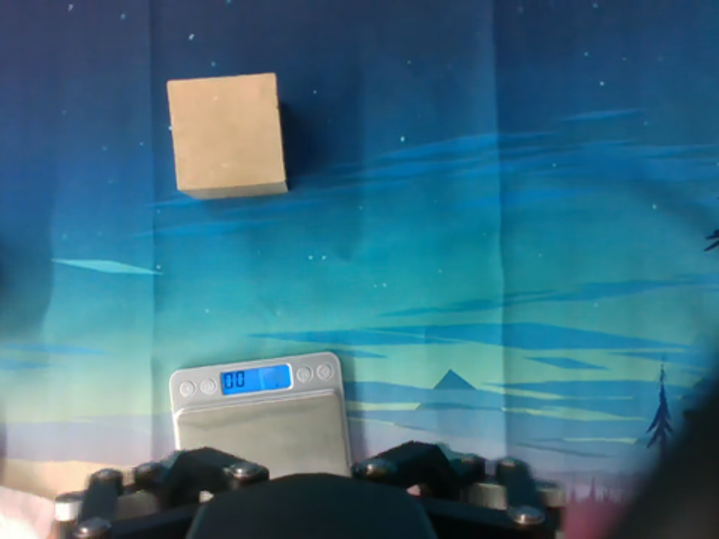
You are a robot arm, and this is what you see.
Query: What's the as-the-crow-flies distance from the spot at pixel (x=288, y=84) to the spot at pixel (x=715, y=178)? Give it in centimeters. Roughly is fine. Reply in plain English.
Result: Roughly 27 cm in a straight line.
Query: From where this photo was taken, how far away is the spot at pixel (x=456, y=162)? Give it in centimeters. Roughly is fine. Reply in plain English.
Result: About 43 cm.
Query: How much distance lies between the spot at pixel (x=423, y=228) and the spot at pixel (x=456, y=162), point to point? Give it in centimeters. Roughly is fine. Reply in plain English.
Result: Best guess: 5 cm.
Query: How much distance separates the camera from the spot at pixel (x=662, y=490)? Give it in centimeters. Roughly is fine. Reply in plain English.
Result: Around 45 cm.
